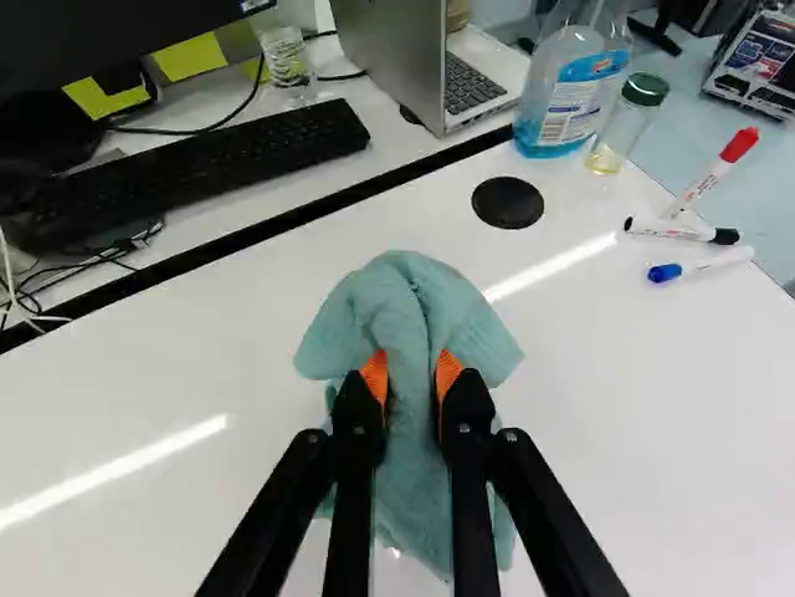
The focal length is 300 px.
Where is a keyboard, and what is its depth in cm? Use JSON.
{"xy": [213, 168], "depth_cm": 37.6}
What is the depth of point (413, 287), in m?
0.149
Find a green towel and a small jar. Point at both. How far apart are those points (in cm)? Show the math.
Green towel: pixel (416, 305), depth ≈ 14.1 cm
Small jar: pixel (627, 122), depth ≈ 33.0 cm
Gap in the image plane ≈ 32.3 cm
Depth gap = 33.0 - 14.1 = 18.9 cm
Distance = sqrt(gap in the image plane^2 + depth gap^2) = sqrt(32.3^2 + 18.9^2) = 37.4 cm
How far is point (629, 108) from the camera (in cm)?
31.9
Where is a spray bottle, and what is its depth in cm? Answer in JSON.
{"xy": [574, 87], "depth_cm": 32.6}
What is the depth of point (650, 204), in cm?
36.4
